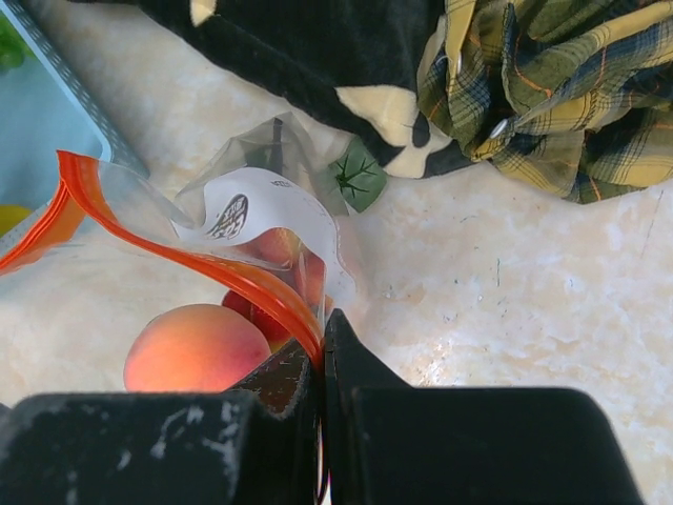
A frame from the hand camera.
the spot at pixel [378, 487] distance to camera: 3.0 cm
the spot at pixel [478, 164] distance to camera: 37.5 cm
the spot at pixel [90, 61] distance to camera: 39.2 cm
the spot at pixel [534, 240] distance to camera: 37.1 cm
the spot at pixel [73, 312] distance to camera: 38.1 cm
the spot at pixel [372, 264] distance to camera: 37.5 cm
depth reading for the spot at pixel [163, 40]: 39.1 cm
